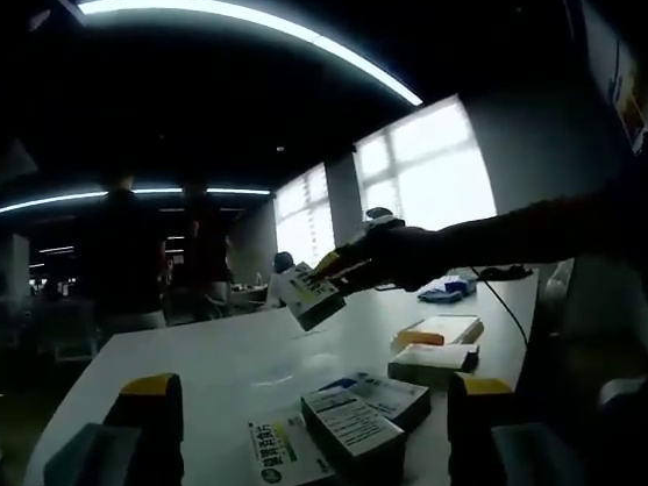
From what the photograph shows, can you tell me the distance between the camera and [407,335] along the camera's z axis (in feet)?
1.595

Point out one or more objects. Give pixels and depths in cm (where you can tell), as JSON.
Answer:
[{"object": "small box", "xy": [308, 295], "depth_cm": 30.8}, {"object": "white table", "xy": [219, 358], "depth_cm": 52.4}, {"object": "cable", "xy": [513, 315]}]

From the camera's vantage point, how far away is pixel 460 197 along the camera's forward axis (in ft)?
7.786

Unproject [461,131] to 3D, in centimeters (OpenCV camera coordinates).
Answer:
(153.7, -128.3, 224.9)

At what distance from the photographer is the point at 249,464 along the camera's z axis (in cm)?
16.6

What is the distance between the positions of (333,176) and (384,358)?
3.775 meters

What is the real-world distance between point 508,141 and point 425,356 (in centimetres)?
257.1

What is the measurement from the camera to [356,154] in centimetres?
359.8

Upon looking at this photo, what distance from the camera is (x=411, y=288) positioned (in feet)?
1.180

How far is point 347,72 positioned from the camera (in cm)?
234.7

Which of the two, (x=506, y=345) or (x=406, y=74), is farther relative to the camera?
(x=406, y=74)

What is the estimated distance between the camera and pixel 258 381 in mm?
387

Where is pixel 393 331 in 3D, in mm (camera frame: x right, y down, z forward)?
(193, 242, 625)

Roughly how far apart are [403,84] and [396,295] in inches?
81.09

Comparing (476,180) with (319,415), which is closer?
(319,415)

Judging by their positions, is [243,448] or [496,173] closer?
[243,448]

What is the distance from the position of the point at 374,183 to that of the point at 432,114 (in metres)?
1.299

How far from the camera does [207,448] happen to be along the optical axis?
0.609 ft
